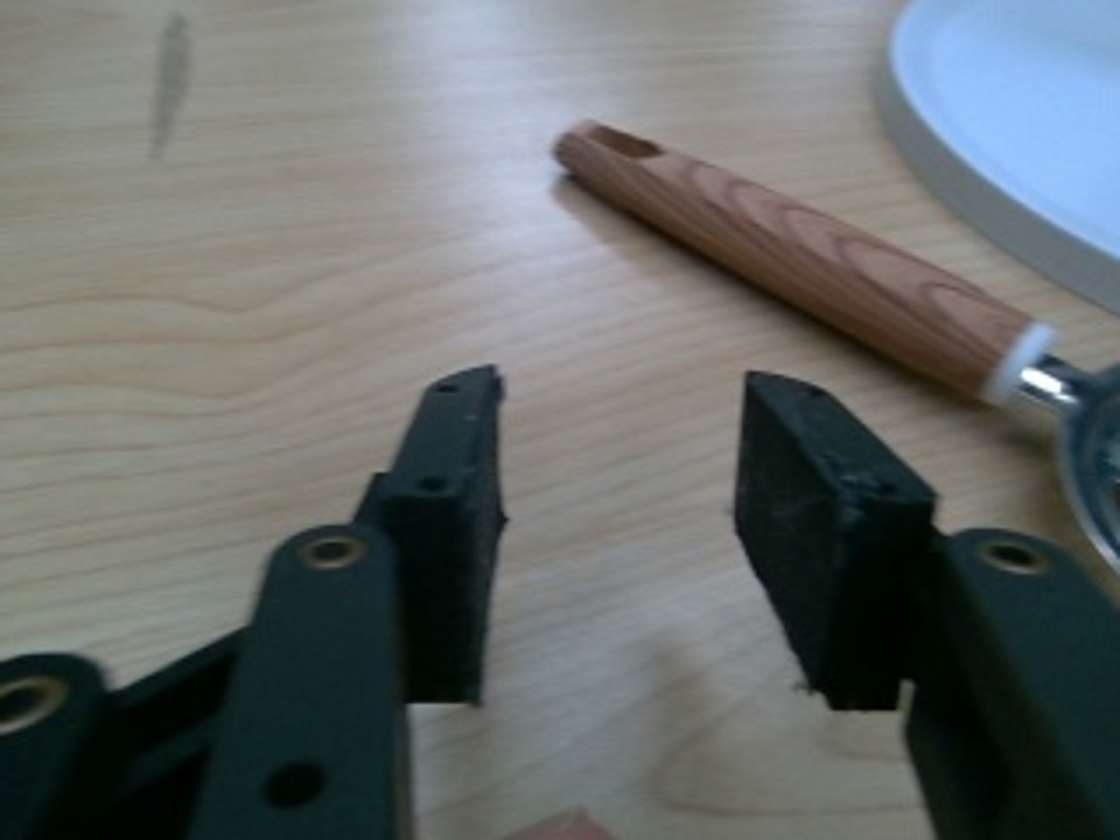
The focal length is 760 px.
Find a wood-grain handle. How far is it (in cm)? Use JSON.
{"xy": [887, 299], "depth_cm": 15.1}
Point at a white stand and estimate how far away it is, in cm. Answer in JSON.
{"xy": [1069, 110], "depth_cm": 21.5}
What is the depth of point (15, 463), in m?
0.140
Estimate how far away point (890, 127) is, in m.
0.220
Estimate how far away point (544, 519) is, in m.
0.136
